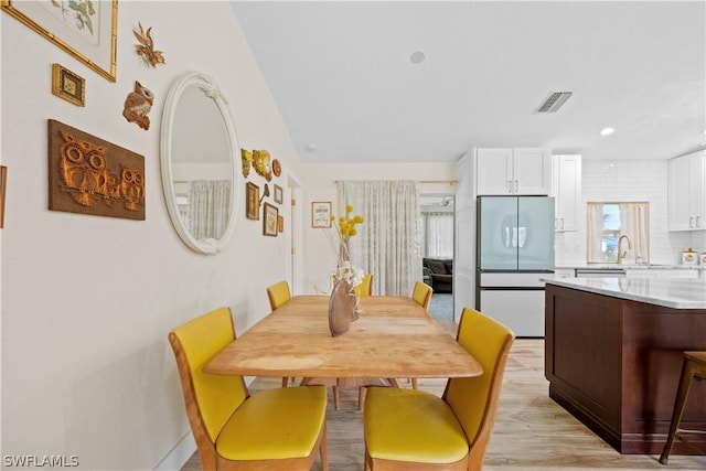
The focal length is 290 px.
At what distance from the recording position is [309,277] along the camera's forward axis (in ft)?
15.0

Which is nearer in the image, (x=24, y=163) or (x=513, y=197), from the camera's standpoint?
(x=24, y=163)

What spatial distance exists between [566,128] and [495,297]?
89.7 inches

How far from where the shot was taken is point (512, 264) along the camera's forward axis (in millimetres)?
3682

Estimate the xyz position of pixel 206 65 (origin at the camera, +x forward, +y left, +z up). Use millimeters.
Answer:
(1856, 941, 1094)

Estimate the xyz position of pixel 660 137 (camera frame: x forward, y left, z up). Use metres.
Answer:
(3.82, -4.07, 1.30)

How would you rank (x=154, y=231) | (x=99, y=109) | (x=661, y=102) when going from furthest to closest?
(x=661, y=102), (x=154, y=231), (x=99, y=109)

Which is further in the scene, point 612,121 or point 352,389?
point 612,121

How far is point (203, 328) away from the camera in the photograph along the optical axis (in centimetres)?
116

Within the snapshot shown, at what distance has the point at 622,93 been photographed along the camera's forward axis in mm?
3016

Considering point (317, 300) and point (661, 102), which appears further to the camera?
point (661, 102)

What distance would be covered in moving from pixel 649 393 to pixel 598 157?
12.9ft

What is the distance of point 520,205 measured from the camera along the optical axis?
3.69 meters

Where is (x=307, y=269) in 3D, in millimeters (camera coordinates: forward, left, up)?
(4566, 725, -542)

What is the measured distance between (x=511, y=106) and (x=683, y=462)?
3.16m

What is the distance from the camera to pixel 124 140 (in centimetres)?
117

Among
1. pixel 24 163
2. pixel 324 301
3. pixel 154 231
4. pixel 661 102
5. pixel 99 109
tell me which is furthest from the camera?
pixel 661 102

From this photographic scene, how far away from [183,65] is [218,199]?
775mm

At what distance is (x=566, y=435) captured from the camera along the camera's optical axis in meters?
1.84

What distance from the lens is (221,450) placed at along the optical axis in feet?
3.37

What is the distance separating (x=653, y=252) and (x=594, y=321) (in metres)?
3.97

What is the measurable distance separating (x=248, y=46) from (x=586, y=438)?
3.86m

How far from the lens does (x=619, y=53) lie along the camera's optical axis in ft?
8.43
